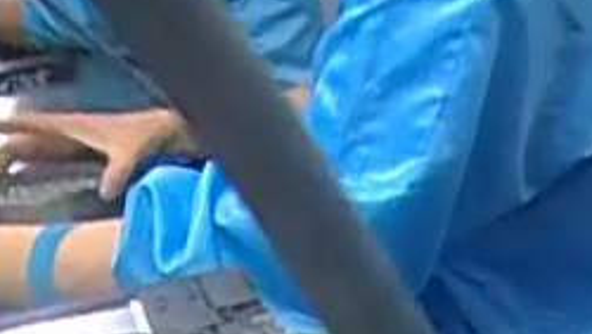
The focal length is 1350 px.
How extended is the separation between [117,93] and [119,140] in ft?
1.91

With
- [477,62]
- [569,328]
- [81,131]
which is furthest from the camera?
[81,131]

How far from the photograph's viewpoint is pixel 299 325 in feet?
2.48

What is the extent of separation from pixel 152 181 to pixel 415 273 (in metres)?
0.17

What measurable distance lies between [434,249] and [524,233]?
0.181ft

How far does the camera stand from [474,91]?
2.314 ft

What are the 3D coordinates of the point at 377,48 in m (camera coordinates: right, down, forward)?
(0.043, -0.062, 0.711)

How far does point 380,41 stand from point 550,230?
0.550ft

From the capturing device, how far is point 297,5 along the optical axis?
1.73 metres

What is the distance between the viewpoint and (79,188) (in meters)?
1.07

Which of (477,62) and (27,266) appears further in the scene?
(27,266)

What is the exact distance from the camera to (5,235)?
0.85 metres

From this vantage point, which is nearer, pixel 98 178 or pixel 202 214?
pixel 202 214

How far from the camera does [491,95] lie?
2.356ft

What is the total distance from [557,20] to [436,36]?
0.07m

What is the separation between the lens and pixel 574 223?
78.4cm

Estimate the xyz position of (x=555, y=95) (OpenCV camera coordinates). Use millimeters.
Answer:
(141, -39, 731)

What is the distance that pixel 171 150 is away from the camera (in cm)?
111.3

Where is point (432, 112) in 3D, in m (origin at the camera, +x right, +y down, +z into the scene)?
(0.069, -0.028, 0.687)

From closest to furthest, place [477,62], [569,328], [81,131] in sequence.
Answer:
[477,62]
[569,328]
[81,131]

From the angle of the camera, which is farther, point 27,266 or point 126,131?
point 126,131

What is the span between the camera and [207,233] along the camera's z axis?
29.20 inches
